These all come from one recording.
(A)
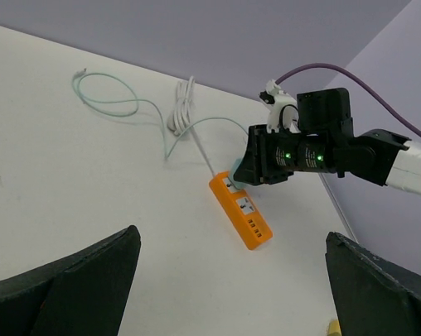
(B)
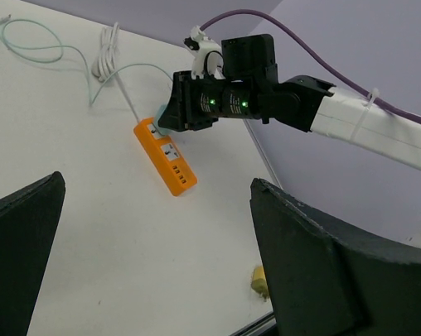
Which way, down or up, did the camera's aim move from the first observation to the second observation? down
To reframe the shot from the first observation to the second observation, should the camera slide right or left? right
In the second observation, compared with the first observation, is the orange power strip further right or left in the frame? left
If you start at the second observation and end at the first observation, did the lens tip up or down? up
